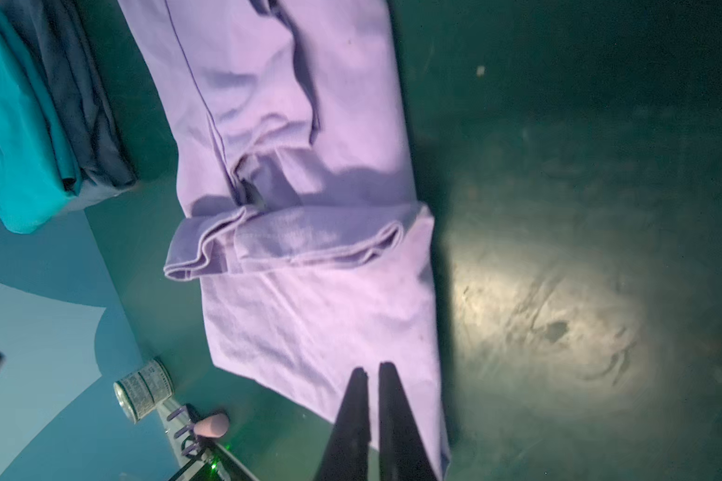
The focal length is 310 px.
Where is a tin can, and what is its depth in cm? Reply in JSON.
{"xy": [143, 390], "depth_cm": 52.5}
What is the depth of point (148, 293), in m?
0.469
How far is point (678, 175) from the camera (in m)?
0.100
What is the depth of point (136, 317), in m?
0.556
